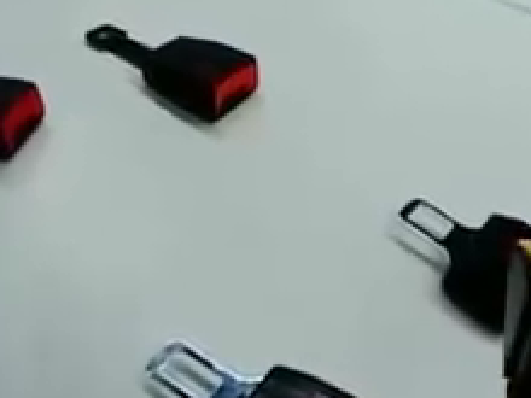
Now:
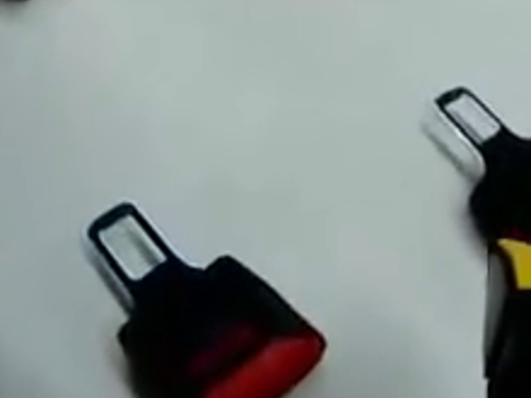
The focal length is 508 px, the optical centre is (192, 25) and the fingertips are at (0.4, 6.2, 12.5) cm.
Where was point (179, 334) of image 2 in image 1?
out of view
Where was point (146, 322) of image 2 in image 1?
out of view
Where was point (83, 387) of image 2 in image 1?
out of view
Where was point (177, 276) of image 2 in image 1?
[239, 391]
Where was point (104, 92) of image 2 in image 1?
[112, 245]
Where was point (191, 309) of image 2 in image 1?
out of view
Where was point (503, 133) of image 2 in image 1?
[457, 228]
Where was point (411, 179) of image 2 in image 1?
[388, 278]
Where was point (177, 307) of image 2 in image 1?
out of view
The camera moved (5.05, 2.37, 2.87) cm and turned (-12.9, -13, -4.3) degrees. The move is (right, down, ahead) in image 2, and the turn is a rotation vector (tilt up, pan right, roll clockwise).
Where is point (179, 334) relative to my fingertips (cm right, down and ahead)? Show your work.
Match in image 1: out of view, so can't triangulate
Depth by eye ≈ 12.5 cm
Right of the camera ≈ -0.4 cm
Down from the camera ≈ 8.8 cm
From the fingertips = (right, down, depth) - fingertips = (-0.4, 8.8, 12.5) - (0.4, 6.2, 12.5) = (-0.8, 2.6, 0.0) cm
Between the fingers? no
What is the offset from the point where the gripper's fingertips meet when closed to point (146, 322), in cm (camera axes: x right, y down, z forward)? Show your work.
Match in image 1: out of view, so can't triangulate
Depth by eye ≈ 13.2 cm
Right of the camera ≈ -1.4 cm
Down from the camera ≈ 8.8 cm
From the fingertips = (right, down, depth) - fingertips = (-1.4, 8.8, 13.2) - (0.4, 6.2, 12.5) = (-1.8, 2.6, 0.7) cm
Between the fingers? no
